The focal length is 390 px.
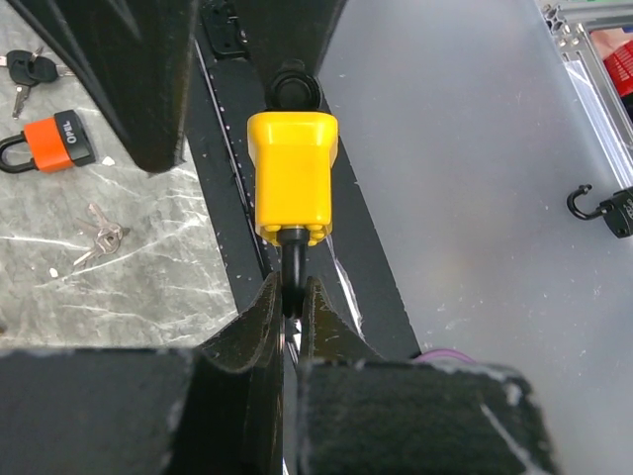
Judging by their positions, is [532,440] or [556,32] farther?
[556,32]

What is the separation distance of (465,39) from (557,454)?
0.51 m

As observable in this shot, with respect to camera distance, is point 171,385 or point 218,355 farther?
point 218,355

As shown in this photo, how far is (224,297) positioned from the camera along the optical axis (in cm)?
34.8

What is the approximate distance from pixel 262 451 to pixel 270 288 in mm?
60

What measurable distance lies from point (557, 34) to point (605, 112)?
0.439 feet

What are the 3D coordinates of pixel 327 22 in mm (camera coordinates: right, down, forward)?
(5, -78, 138)

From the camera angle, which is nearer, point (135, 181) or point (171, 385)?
point (171, 385)

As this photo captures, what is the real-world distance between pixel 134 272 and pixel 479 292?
1.140 ft

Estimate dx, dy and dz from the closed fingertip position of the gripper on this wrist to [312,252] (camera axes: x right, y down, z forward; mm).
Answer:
(3, -5, 227)

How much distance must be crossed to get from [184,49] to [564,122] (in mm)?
586

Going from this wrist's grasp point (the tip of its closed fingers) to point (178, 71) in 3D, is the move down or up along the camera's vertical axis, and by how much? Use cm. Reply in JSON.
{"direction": "up", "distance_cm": 5.6}

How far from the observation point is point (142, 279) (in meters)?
0.33

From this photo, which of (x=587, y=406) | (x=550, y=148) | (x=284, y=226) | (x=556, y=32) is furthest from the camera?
(x=556, y=32)

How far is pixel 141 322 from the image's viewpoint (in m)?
0.33

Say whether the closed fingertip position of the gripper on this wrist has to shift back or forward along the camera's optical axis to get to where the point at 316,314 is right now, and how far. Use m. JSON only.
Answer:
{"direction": "back", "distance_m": 0.046}

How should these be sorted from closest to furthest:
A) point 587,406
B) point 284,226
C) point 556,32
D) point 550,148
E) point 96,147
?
point 284,226, point 96,147, point 587,406, point 550,148, point 556,32

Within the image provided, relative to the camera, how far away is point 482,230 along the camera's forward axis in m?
0.44

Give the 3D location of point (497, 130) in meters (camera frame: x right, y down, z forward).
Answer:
(0.231, -0.138, 0.485)

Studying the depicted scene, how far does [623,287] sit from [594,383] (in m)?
0.13

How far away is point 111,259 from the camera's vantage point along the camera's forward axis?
329mm

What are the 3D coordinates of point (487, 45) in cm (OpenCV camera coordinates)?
(23.2, -26.2, 51.6)

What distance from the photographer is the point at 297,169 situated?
114 millimetres

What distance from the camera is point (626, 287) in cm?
48.5

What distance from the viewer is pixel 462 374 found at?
33 mm

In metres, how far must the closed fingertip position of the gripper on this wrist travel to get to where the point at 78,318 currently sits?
0.25

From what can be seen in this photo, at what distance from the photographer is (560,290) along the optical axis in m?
0.45
